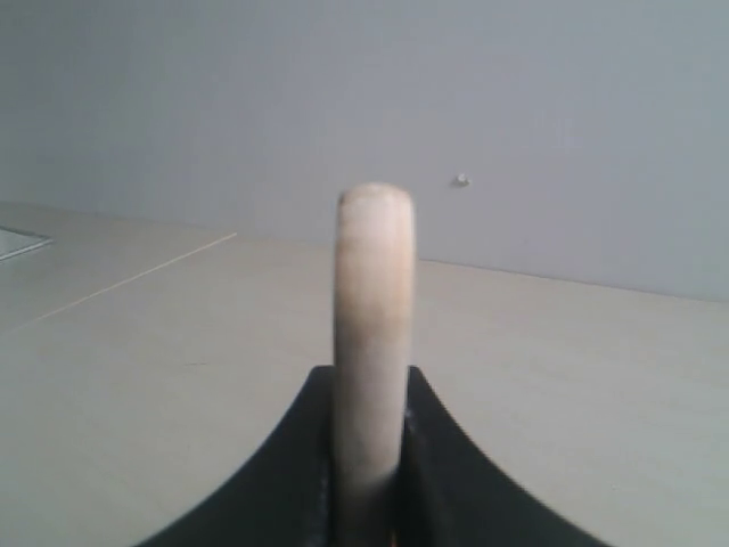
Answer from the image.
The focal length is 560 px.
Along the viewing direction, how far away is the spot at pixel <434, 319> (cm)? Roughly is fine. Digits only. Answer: 66
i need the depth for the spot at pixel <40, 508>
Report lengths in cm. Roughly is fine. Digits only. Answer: 47
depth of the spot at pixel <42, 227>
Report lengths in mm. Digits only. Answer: 1420
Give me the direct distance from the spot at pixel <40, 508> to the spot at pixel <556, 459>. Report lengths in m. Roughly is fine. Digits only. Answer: 0.42
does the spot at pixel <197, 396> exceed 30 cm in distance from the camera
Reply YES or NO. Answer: YES
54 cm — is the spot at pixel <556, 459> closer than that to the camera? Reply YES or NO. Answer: YES
